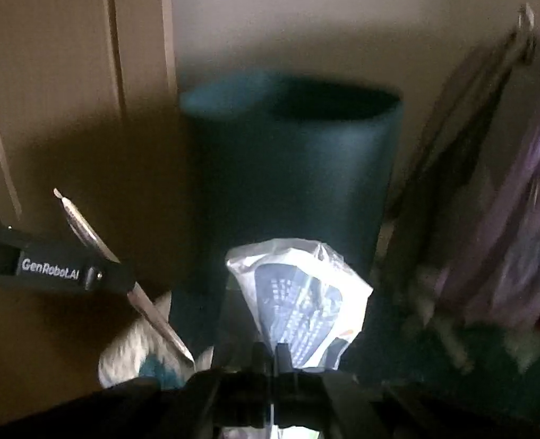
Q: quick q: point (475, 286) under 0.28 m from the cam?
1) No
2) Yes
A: 1
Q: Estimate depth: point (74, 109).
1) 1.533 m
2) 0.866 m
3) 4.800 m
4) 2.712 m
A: 2
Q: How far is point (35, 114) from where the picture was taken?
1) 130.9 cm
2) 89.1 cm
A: 2
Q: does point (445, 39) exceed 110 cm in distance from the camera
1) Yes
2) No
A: 2
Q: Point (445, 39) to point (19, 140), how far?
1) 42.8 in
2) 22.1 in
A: 1
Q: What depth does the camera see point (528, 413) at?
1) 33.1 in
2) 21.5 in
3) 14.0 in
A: 3
